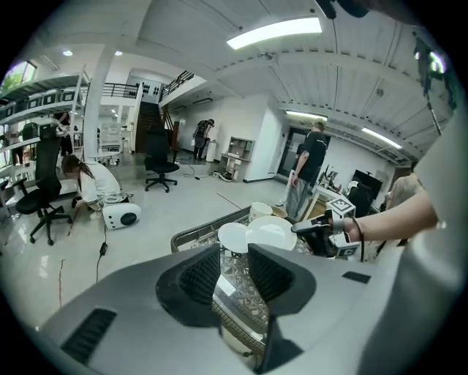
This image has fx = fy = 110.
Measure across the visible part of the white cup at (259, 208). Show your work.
True span ≈ 10.1 cm
Edge pixels: (249, 212), (269, 206)
Apparent span = √((269 - 249)² + (212 - 206)²) = 21 px
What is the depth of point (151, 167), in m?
1.58
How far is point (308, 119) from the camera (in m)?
3.12
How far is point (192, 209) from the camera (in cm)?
158.9
